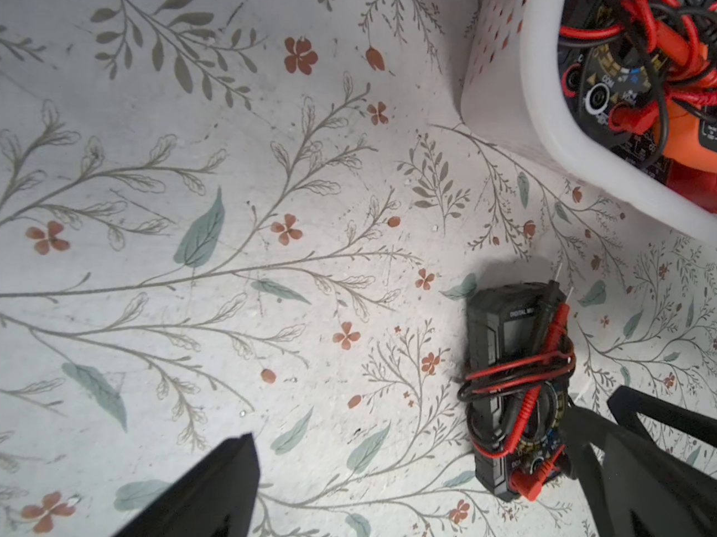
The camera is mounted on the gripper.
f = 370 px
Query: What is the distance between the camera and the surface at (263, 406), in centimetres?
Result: About 20.2 cm.
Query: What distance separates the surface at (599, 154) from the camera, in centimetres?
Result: About 11.9 cm.
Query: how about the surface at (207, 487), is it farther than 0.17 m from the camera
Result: No.
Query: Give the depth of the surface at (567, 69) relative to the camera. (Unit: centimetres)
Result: About 14.8 cm.
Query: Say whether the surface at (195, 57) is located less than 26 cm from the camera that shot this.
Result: Yes.
